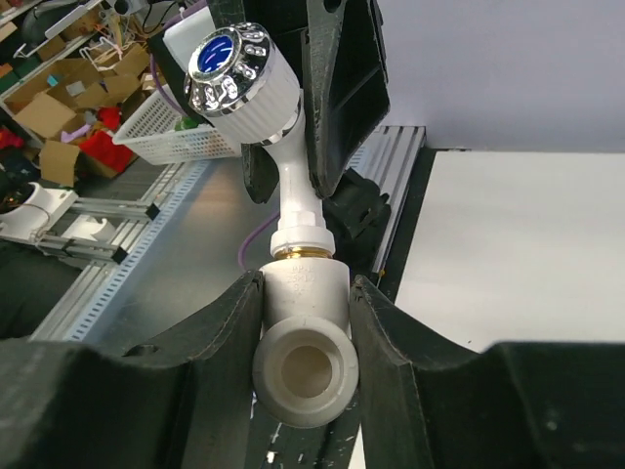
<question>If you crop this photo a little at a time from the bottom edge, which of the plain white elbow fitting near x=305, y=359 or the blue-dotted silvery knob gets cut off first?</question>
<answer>the plain white elbow fitting</answer>
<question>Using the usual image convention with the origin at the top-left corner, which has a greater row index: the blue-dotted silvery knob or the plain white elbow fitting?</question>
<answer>the plain white elbow fitting</answer>
